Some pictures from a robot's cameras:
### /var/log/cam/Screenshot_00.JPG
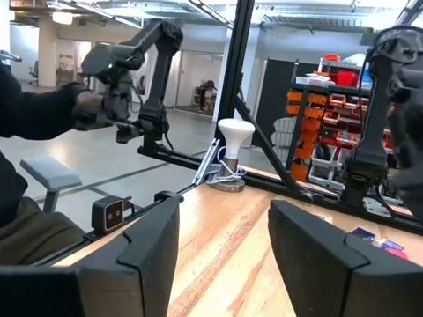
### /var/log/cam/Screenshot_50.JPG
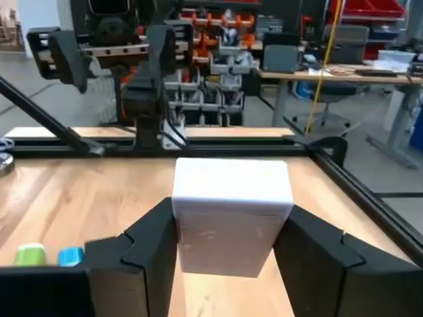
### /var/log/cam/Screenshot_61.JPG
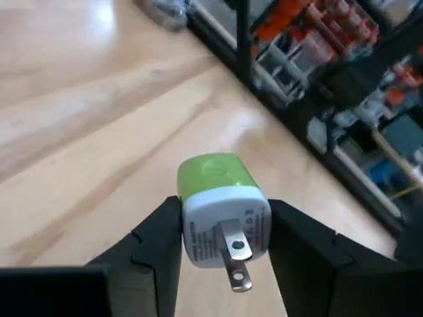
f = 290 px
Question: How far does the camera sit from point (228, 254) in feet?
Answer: 0.3 feet

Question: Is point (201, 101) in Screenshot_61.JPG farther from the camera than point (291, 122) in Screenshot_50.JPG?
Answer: No

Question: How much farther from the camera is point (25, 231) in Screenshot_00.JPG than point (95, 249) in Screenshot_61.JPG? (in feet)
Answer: 1.0 feet

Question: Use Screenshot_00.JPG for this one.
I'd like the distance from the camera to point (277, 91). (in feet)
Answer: 16.1 feet

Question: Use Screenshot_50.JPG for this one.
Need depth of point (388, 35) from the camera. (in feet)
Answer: 13.0 feet

